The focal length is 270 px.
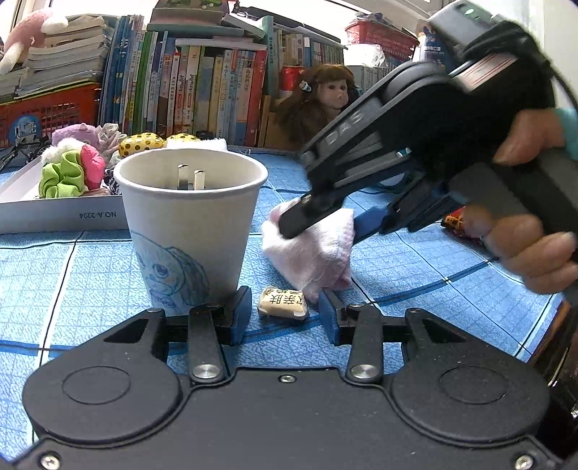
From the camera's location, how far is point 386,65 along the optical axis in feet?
1.803

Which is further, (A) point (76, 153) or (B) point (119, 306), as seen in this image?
(A) point (76, 153)

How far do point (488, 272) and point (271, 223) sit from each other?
0.271 meters

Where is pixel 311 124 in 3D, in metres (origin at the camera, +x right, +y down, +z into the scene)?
(0.049, -0.206, 0.511)

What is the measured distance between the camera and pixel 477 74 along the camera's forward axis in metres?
0.082

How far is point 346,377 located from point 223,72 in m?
0.617

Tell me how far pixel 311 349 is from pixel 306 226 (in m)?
0.076

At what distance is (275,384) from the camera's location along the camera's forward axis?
5.7 centimetres

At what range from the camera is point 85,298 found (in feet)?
0.455

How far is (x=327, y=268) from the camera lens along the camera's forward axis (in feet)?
0.558

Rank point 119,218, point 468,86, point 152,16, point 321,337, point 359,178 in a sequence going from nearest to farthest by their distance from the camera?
point 468,86 → point 359,178 → point 321,337 → point 119,218 → point 152,16

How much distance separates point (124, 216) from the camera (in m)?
0.204

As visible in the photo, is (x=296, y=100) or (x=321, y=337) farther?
(x=296, y=100)

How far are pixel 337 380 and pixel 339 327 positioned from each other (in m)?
0.043

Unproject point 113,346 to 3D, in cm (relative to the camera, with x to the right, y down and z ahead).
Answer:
(-5.1, 3.5, 6.2)

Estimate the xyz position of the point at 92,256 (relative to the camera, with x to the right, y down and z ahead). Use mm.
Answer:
(-153, 22, 171)

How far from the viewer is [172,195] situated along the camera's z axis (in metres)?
0.094

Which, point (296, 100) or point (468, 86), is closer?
point (468, 86)

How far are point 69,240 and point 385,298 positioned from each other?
0.270 meters

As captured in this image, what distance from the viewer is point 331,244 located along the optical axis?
174 millimetres

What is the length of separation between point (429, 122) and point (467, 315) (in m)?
0.181

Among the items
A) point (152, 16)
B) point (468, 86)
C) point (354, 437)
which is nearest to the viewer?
point (354, 437)

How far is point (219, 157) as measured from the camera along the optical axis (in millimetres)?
154
